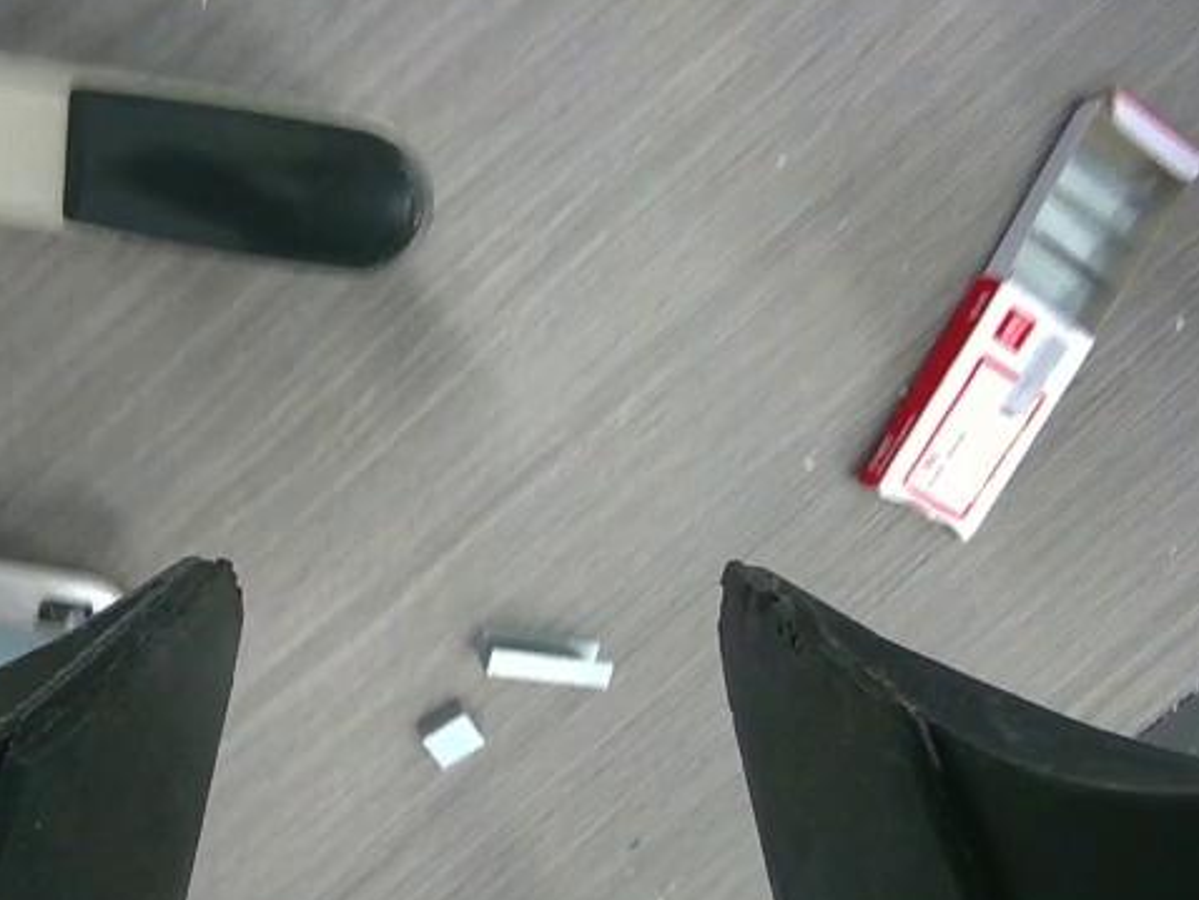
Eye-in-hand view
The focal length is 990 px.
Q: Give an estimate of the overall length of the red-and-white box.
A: The physical length of the red-and-white box comes to roughly 123 millimeters.
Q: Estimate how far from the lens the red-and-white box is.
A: From the viewpoint of this photo, the red-and-white box is 274 millimeters away.
